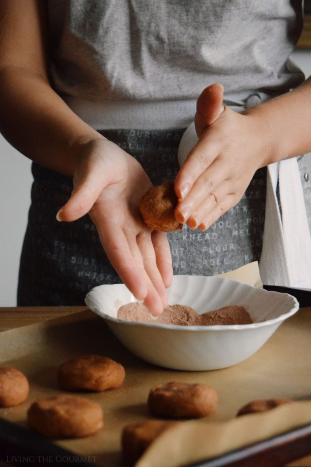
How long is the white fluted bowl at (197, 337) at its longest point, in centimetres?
about 18 centimetres
